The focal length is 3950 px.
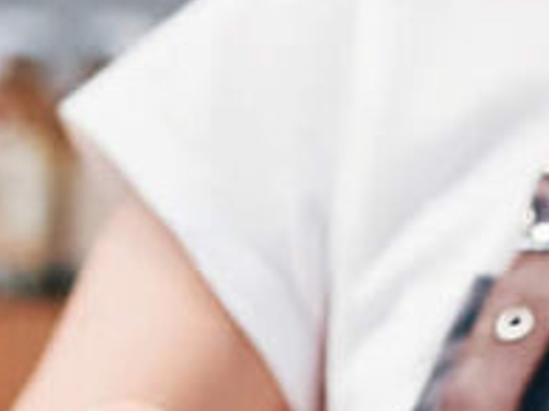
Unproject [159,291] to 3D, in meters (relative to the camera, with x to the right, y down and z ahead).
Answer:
(-0.03, 0.02, 0.95)

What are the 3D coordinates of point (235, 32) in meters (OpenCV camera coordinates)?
(-0.01, -0.04, 0.97)

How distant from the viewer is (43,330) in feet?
7.28

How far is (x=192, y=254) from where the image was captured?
94 centimetres

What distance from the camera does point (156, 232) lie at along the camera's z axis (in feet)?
3.14

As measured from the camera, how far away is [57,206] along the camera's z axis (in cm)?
235

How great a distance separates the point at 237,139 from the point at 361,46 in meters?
0.04

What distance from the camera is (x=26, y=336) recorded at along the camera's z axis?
2.22 m

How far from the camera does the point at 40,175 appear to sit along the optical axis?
235 centimetres

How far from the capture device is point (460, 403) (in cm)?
92

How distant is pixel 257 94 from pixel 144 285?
57 mm

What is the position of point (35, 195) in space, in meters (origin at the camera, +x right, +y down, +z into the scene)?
(-0.14, -0.01, 2.34)

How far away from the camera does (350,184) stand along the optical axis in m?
0.97

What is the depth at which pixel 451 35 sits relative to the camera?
0.98 metres
